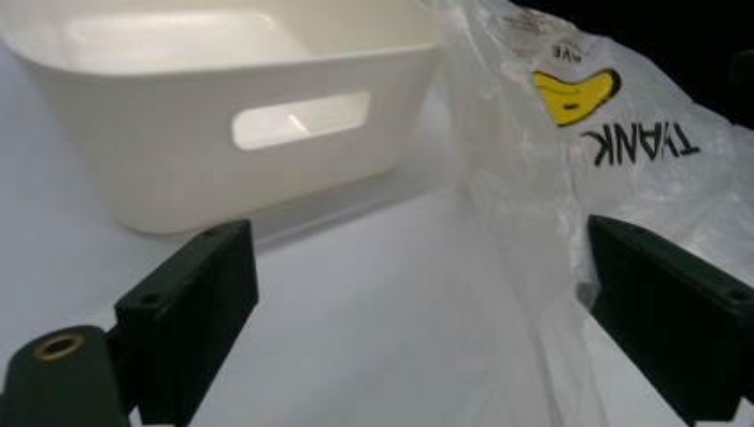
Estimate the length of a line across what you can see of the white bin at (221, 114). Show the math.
True span ≈ 16.6 cm
Edge pixels: (56, 117), (415, 117)
Apparent span = 415 - 56 = 359 px
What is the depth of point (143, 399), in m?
0.064
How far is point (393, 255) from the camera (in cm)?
21.6
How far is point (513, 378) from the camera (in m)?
0.179
